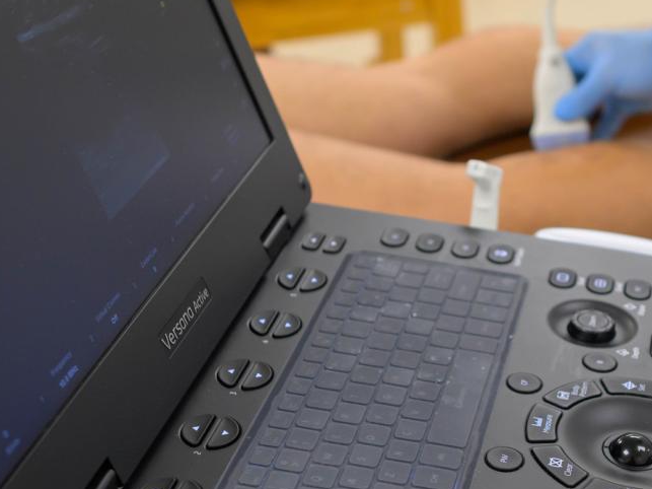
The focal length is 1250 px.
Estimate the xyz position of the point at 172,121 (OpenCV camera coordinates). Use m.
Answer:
(-0.08, -0.06, 0.68)

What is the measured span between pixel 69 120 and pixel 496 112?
0.87 meters

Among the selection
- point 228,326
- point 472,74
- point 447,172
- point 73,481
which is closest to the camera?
point 73,481

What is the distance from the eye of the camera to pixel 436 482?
55cm

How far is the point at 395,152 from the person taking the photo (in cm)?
123

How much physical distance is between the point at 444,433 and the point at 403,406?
3 centimetres

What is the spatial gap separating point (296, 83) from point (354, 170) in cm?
32

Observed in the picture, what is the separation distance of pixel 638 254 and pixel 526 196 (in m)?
0.38

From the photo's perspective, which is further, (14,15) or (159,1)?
(159,1)

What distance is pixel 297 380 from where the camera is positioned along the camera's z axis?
0.62 metres

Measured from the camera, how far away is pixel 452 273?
0.71 m

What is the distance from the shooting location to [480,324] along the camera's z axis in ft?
2.18

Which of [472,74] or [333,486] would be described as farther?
[472,74]

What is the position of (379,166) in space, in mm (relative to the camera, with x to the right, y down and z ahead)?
(48, -68, 1110)

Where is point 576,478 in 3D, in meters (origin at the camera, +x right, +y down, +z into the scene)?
(0.11, 0.10, 0.55)

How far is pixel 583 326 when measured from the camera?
66cm

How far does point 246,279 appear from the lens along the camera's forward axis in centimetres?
70

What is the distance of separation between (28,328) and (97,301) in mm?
55

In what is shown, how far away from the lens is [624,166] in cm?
114

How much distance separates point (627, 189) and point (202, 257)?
1.87ft

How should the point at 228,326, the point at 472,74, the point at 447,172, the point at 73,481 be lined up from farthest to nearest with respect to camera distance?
the point at 472,74, the point at 447,172, the point at 228,326, the point at 73,481

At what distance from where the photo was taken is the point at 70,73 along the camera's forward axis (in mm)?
599
